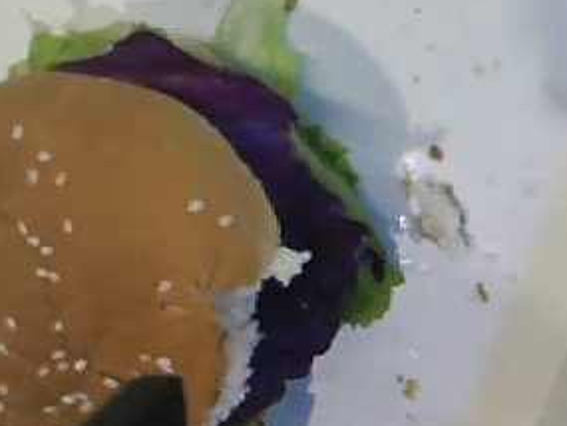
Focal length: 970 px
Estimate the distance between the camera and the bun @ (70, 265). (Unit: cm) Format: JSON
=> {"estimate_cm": 18.8}
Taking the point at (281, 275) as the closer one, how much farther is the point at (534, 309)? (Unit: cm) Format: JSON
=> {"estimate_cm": 3.3}
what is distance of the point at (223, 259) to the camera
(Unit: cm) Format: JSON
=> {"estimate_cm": 18.6}
